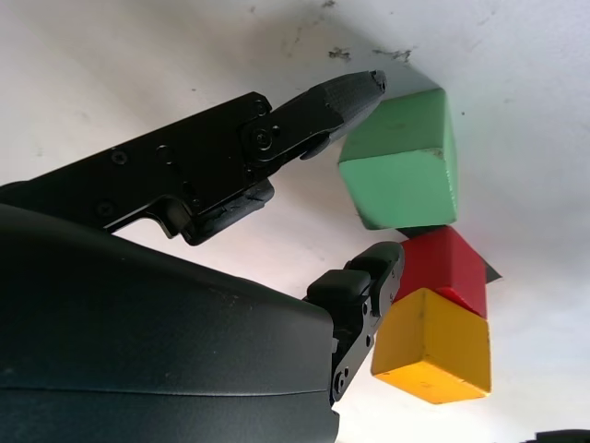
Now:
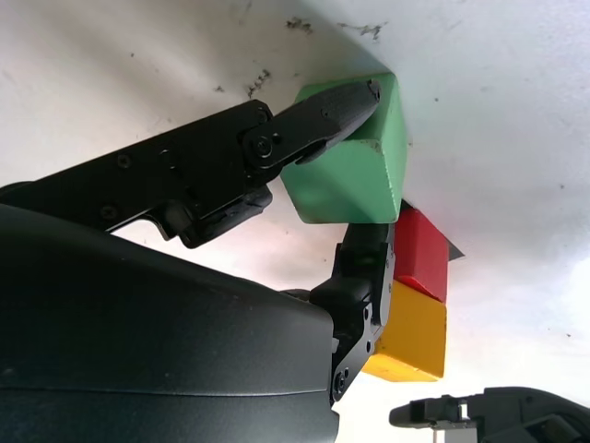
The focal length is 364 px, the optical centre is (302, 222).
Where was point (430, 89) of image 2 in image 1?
[456, 104]
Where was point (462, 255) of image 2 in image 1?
[499, 276]
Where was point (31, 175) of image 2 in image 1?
hidden
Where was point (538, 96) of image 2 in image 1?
[558, 104]
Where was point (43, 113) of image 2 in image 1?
hidden
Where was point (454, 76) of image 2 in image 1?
[478, 90]
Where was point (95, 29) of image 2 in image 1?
[166, 69]
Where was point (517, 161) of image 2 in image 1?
[545, 171]
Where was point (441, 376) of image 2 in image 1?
[488, 390]
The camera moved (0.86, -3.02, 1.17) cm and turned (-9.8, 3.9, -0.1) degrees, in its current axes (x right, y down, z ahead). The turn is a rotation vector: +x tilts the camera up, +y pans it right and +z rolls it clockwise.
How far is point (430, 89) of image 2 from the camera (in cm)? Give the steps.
In image 1: (456, 104)
Lens distortion: small
Without the rotation = (456, 104) rotated by (9.8, -3.9, 0.1) degrees = (438, 35)
Parallax in y = 35 − 89 = -54 px
Pixels from centre = 35 − 222 = -187 px
Depth = (focal length × move down − pixels from centre × move ahead) / parallax = (364 × (-3.02) − (-187) × 1.17) / (-54) = (-1099.28 − (-218.79)) / (-54) = -880.49 / (-54) = 16.3 cm
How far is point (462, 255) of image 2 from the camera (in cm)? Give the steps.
In image 1: (499, 276)
Lens distortion: small
Without the rotation = (499, 276) rotated by (9.8, -3.9, 0.1) degrees = (466, 213)
Parallax in y = 213 − 255 = -42 px
Pixels from centre = 213 − 222 = -9 px
Depth = (focal length × move down − pixels from centre × move ahead) / parallax = (364 × (-3.02) − (-9) × 1.17) / (-42) = (-1099.28 − (-10.53)) / (-42) = -1088.75 / (-42) = 25.9 cm
